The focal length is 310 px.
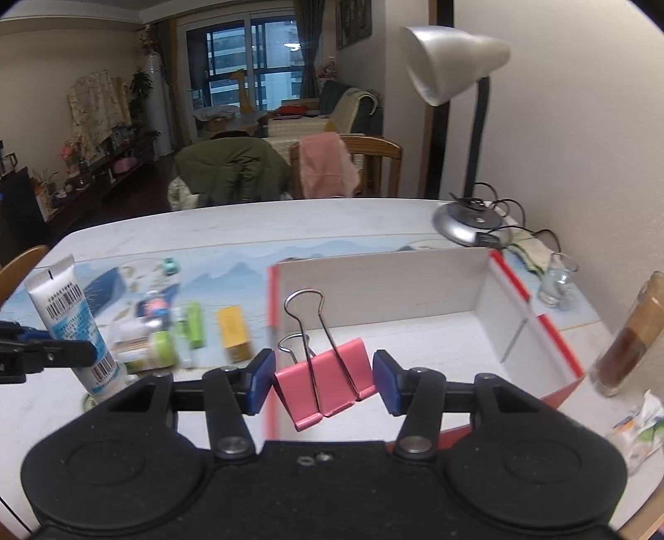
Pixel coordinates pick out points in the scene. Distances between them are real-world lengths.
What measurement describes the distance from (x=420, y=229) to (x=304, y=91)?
4.575 m

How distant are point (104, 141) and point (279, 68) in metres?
2.765

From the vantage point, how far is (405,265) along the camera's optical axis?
0.362 meters

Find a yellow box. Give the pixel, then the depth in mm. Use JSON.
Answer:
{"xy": [235, 332], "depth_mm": 366}

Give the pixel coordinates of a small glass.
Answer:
(556, 287)

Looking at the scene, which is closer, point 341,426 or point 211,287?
point 341,426

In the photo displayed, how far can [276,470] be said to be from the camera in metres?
0.049

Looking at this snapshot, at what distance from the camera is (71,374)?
13.07 inches

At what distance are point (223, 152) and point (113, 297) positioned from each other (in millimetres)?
1001

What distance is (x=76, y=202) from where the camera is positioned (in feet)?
7.388

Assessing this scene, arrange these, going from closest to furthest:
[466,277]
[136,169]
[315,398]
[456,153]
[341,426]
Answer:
[315,398], [341,426], [466,277], [456,153], [136,169]

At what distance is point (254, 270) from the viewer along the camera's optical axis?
20.33 inches

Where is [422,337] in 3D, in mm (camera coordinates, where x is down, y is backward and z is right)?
(70, -390, 126)

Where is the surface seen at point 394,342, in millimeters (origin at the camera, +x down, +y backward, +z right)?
(75, -384, 87)

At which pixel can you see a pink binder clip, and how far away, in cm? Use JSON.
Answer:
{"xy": [328, 382], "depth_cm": 13.8}

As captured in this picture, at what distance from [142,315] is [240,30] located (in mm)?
5010

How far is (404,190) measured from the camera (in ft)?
7.479

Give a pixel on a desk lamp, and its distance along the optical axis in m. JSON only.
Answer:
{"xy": [469, 224], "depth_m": 0.567}

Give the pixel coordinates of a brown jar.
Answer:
(631,341)

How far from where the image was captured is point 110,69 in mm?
2562

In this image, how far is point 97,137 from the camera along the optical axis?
262.0 centimetres

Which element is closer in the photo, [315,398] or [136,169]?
[315,398]
